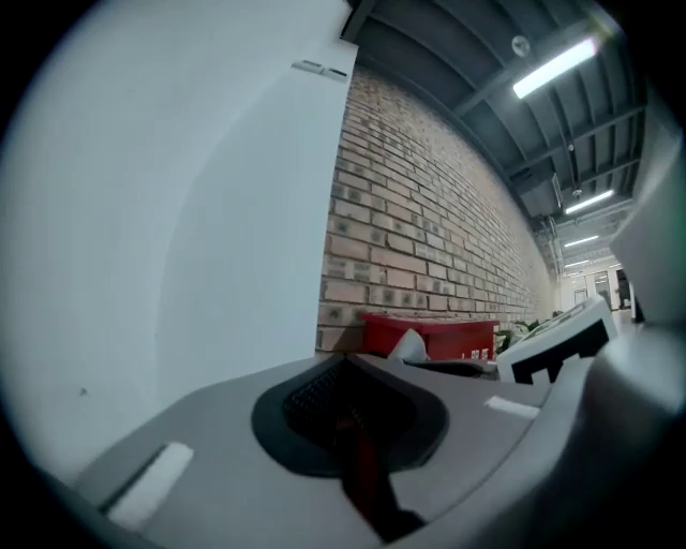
- the spot at 208,295 depth value (cm): 17.5
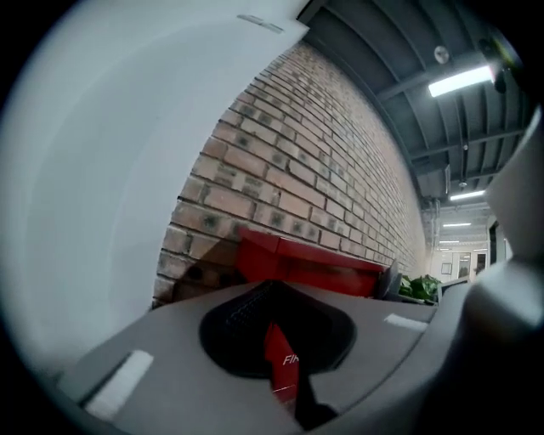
- the spot at 366,241 depth value (cm): 57.2
